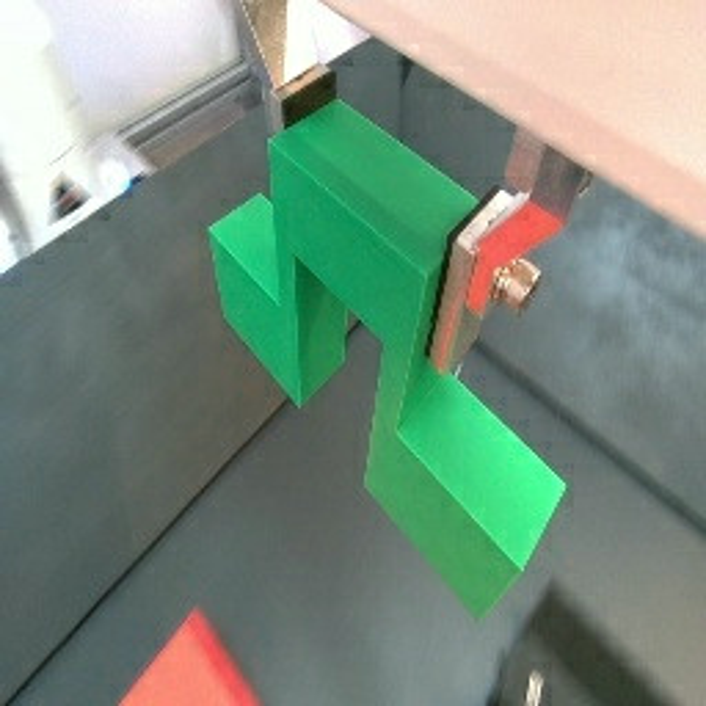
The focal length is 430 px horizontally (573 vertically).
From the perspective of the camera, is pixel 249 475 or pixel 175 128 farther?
pixel 175 128

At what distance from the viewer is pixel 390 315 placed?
0.127 metres

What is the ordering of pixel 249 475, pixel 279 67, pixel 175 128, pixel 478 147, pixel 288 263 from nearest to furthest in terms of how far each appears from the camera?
1. pixel 279 67
2. pixel 288 263
3. pixel 249 475
4. pixel 478 147
5. pixel 175 128

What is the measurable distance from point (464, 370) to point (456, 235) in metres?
0.394

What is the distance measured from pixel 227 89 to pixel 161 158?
19.0 cm

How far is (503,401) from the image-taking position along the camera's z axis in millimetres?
466

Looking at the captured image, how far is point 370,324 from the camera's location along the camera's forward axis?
13.5cm

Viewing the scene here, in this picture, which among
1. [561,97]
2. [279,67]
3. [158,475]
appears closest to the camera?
[561,97]

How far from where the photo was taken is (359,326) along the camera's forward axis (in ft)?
1.701

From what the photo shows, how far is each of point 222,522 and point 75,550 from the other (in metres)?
0.119

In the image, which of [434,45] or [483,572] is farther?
[483,572]

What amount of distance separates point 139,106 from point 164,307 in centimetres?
52.1

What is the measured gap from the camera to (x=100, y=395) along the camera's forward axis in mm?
365

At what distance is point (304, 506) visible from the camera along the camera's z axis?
1.350 feet

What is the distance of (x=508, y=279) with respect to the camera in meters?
0.107

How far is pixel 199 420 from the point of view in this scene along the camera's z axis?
0.411 m

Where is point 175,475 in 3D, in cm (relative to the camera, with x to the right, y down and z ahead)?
(-15.7, 8.3, 39.8)

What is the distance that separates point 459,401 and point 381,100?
0.457 metres

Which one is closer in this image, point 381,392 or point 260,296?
point 381,392

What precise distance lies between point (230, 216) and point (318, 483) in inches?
10.39

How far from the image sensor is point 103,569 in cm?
36.6

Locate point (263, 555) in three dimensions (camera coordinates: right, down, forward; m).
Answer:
(-0.073, 0.135, 0.389)

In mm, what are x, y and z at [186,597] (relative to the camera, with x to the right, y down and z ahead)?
(-137, 157, 372)
